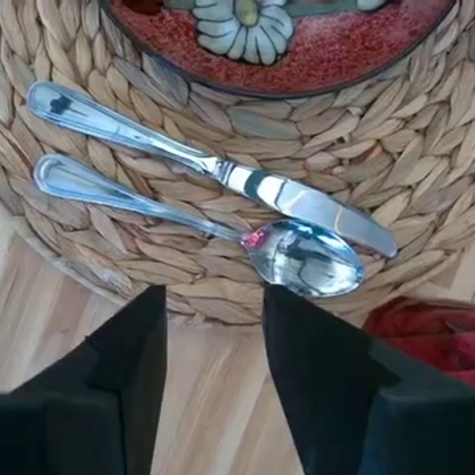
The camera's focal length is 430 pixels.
- Give the lateral move that would center the gripper on the spoon @ (284, 253). If it isn't there, say absent.
- Right: 43 mm.
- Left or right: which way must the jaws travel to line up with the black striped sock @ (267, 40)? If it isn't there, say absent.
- absent
